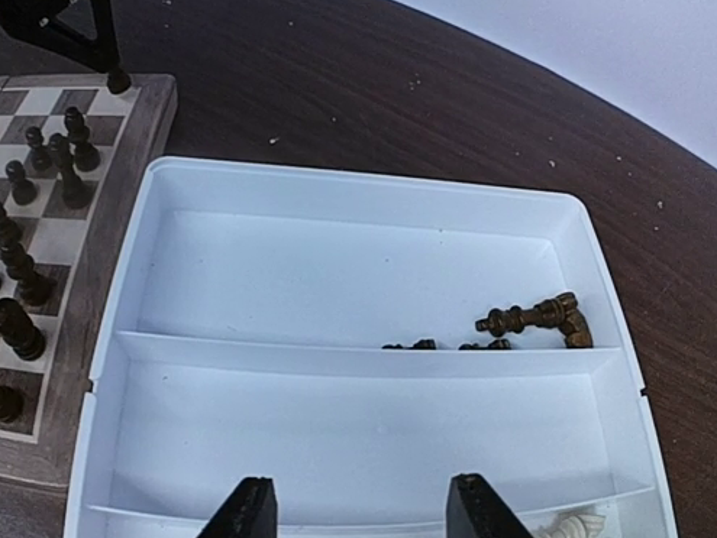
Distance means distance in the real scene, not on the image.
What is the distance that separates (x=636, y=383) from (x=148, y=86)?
367 millimetres

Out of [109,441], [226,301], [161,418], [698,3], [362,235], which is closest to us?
[109,441]

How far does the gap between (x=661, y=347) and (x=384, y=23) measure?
1.322 ft

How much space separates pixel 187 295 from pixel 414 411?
0.440 feet

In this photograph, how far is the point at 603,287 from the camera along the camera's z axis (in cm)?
26.4

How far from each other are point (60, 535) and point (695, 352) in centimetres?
40.3

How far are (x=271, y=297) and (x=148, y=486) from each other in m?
0.119

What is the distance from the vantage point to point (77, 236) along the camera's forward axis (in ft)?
0.782

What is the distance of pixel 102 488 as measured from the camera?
179mm

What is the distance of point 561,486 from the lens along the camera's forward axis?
228 millimetres

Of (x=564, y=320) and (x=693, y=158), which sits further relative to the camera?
(x=693, y=158)

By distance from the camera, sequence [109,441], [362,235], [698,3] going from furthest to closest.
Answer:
[698,3] → [362,235] → [109,441]

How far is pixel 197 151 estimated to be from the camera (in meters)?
0.321

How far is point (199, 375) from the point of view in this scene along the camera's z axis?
0.232 m

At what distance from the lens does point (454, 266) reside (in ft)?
0.974

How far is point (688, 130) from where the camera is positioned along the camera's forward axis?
46.3cm

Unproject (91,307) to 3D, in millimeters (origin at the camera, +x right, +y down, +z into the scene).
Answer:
(-131, 21, 219)

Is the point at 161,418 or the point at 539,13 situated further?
the point at 539,13

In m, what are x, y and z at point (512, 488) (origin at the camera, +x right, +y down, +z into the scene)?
(0.077, 0.112, 0.225)

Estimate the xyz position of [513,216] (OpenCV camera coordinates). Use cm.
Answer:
(10.0, -3.3, 30.5)

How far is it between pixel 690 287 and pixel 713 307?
2.7 centimetres

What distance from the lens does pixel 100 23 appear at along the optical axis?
0.765 feet
